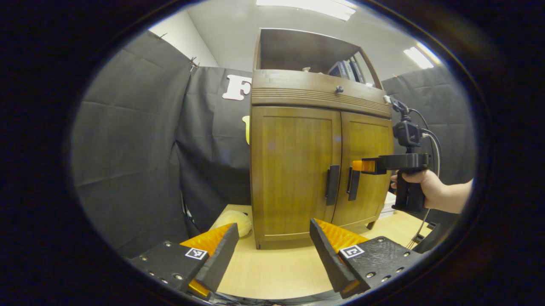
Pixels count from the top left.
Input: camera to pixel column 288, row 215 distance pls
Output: Approximately 0.313 m.
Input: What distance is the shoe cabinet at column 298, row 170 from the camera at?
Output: Depth: 0.300 m.
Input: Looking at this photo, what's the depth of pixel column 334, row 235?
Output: Approximately 0.087 m.
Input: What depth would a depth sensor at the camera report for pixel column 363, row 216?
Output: Estimated at 0.326 m.
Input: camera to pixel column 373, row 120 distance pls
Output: 0.285 m from the camera.
